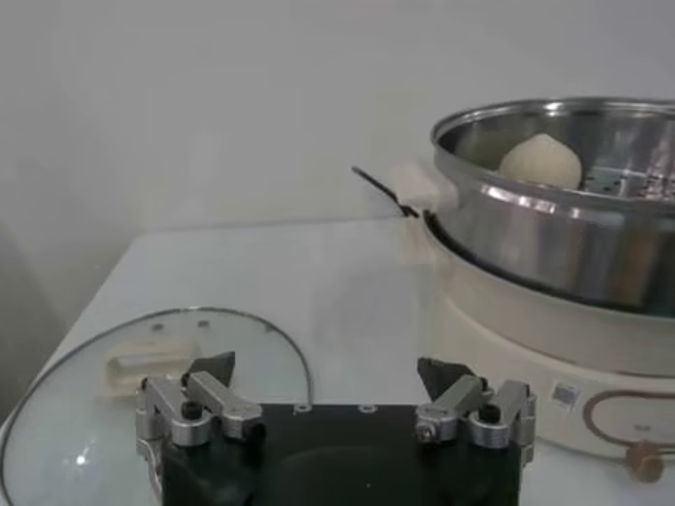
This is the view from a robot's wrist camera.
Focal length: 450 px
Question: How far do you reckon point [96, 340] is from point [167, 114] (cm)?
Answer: 34.5 centimetres

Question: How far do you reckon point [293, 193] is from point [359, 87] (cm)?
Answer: 19.0 centimetres

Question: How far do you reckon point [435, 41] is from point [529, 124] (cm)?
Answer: 22.8 centimetres

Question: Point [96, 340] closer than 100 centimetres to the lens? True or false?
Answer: true

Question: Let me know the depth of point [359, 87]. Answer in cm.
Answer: 65.6 centimetres

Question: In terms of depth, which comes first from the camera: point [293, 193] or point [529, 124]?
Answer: point [529, 124]

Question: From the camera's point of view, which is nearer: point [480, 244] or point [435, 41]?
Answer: point [480, 244]

